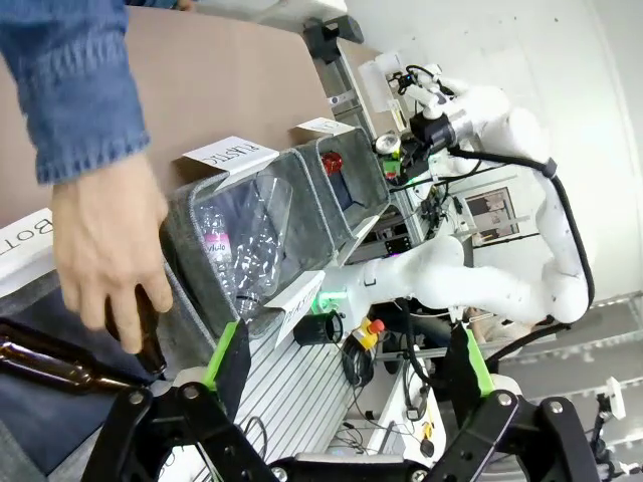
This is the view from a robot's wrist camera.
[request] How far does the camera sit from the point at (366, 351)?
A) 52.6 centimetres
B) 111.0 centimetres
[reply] B)
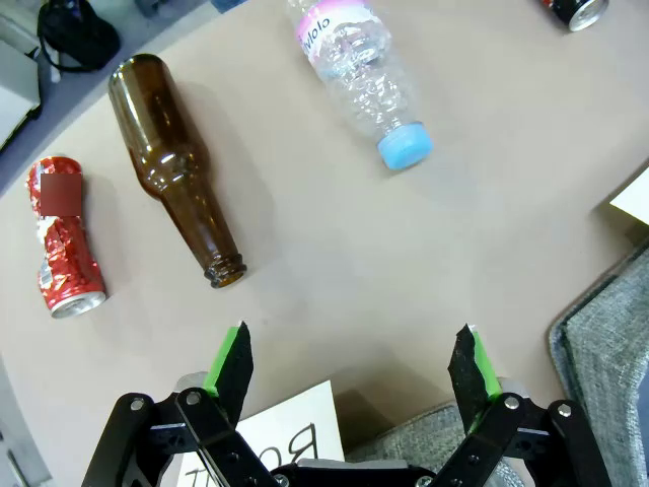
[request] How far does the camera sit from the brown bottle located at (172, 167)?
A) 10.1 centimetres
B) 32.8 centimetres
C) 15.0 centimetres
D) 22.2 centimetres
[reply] D)
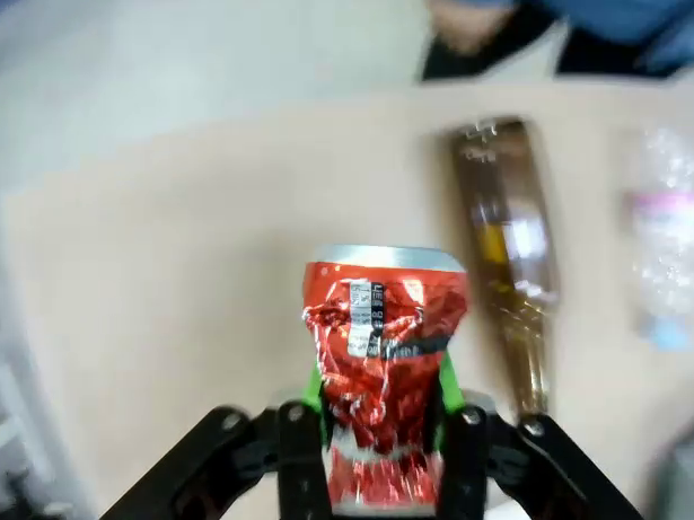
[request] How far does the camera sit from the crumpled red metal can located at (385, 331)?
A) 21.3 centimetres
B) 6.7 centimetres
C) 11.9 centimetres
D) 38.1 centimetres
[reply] C)
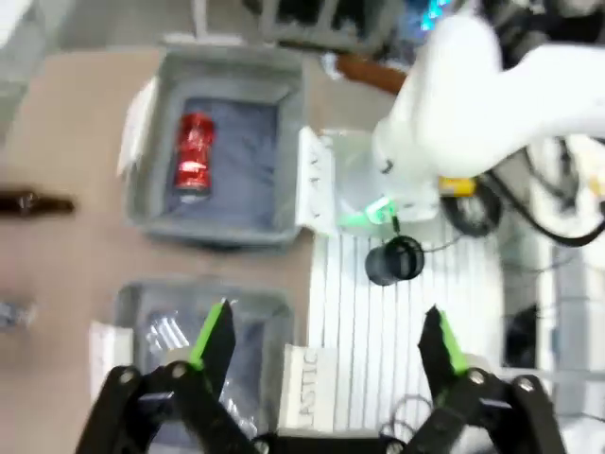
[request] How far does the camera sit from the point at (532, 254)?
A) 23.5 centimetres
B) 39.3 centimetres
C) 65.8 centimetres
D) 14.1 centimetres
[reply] C)
